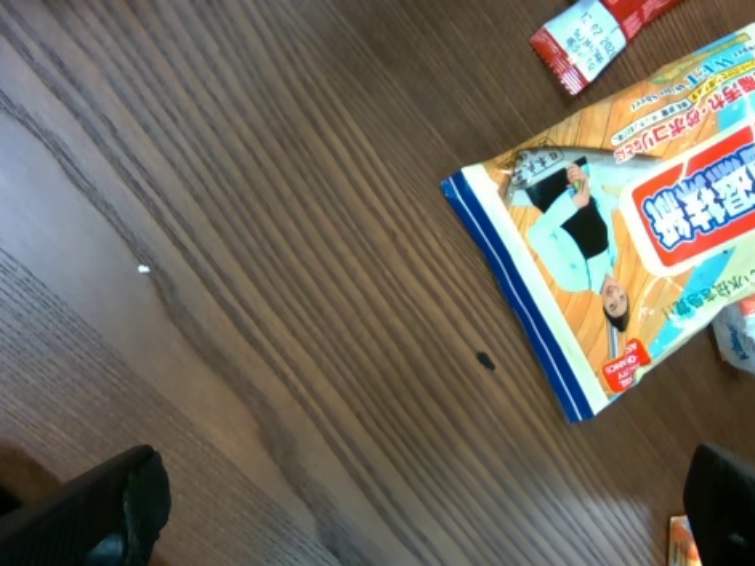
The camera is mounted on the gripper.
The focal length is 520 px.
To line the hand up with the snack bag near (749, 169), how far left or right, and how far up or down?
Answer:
Slide 14 cm to the right and 2 cm up.
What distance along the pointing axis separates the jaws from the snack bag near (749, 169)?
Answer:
16 cm in the pointing direction.
